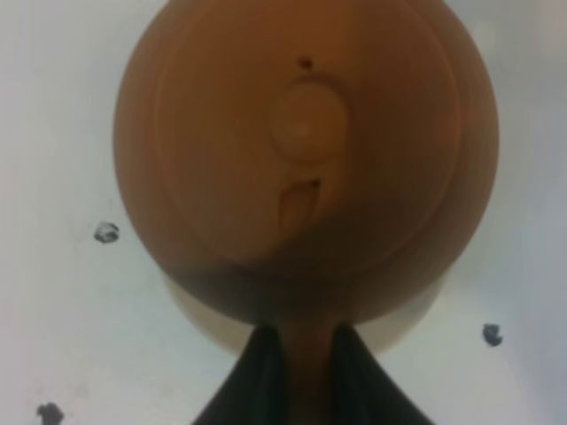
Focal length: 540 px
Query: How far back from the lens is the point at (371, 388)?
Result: 8.9 cm
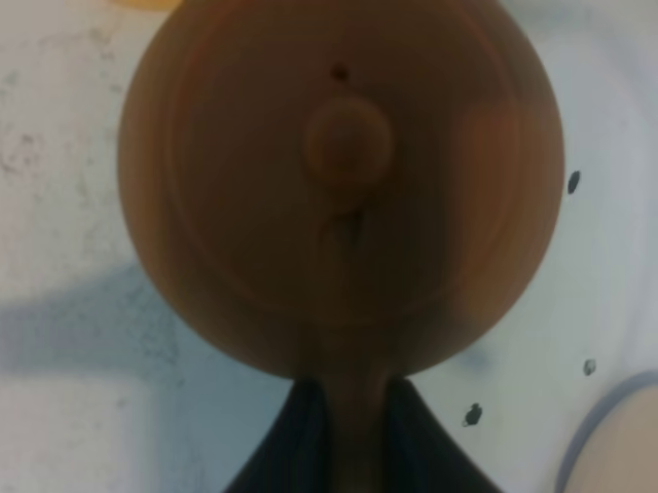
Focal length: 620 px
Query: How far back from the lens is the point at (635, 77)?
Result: 27.1 cm
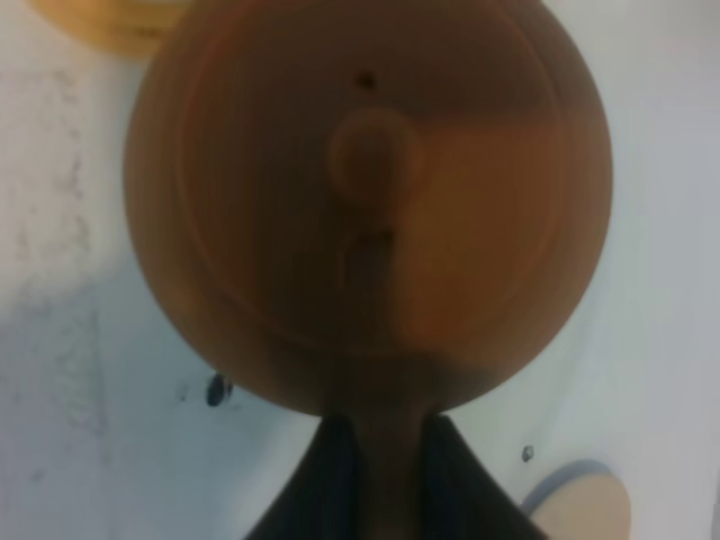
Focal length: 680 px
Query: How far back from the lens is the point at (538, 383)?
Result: 31.4 cm
